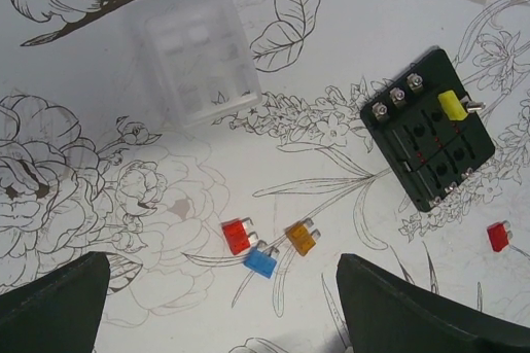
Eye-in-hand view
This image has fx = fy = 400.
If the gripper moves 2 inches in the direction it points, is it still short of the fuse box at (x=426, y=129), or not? yes
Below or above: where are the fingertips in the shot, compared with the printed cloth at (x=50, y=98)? below
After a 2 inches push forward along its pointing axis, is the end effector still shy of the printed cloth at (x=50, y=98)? yes
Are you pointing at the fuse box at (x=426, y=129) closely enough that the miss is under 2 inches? no
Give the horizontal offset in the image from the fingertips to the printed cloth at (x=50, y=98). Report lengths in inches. 3.4 inches to the left
